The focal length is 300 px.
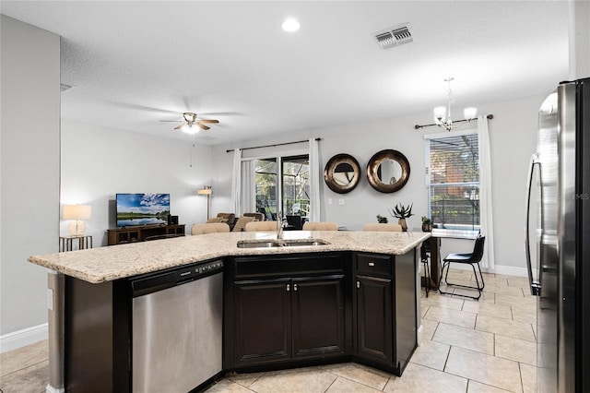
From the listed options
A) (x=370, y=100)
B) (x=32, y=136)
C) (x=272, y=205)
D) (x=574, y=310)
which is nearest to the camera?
(x=574, y=310)

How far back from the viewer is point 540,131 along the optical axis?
5.35 feet

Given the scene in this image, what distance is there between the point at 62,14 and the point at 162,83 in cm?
151

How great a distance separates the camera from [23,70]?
8.76 ft

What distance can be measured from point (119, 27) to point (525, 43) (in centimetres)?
390

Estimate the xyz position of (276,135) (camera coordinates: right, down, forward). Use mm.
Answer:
(-465, -1509, 7457)

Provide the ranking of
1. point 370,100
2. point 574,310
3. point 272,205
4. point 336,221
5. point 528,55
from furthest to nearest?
point 272,205 > point 336,221 > point 370,100 > point 528,55 > point 574,310

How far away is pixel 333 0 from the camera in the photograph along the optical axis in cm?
237

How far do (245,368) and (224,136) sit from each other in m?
6.08

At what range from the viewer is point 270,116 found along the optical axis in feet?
19.0

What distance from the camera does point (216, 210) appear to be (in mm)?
8680

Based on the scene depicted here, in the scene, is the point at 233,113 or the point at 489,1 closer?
the point at 489,1

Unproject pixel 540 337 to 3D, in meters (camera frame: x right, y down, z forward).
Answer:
(1.34, 0.77, 1.66)

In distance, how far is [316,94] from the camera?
4.54 m

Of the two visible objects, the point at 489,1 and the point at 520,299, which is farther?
the point at 520,299

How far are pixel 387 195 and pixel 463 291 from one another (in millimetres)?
2310

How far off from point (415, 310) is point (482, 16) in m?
2.57

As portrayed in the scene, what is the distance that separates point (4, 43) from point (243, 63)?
209 cm

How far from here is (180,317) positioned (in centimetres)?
182

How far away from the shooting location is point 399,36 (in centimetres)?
289

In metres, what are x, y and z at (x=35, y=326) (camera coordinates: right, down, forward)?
(-2.34, 1.17, 2.73)

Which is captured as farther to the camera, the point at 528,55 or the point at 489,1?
the point at 528,55

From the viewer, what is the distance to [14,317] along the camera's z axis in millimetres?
2604
